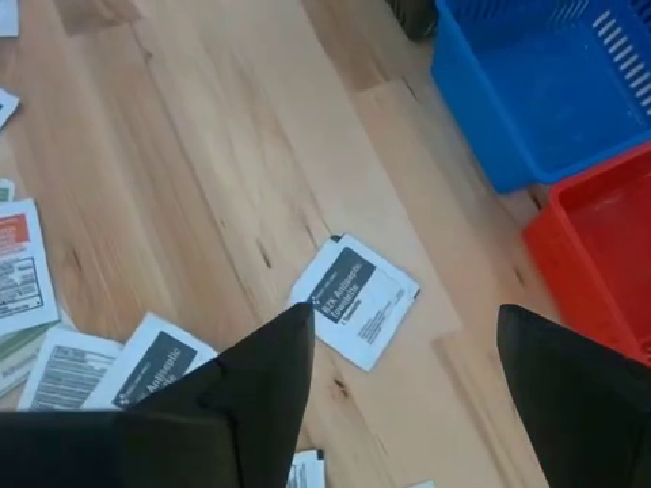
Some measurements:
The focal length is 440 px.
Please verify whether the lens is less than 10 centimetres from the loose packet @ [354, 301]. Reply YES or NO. NO
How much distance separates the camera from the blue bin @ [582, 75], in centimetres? Somewhere near 27.9 centimetres.
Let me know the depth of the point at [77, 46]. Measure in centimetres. 25.2 centimetres.
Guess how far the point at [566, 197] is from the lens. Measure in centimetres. Around 21.3 centimetres.
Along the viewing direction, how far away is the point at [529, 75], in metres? Somewhere near 0.275 metres.
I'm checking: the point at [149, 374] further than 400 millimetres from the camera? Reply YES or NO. NO
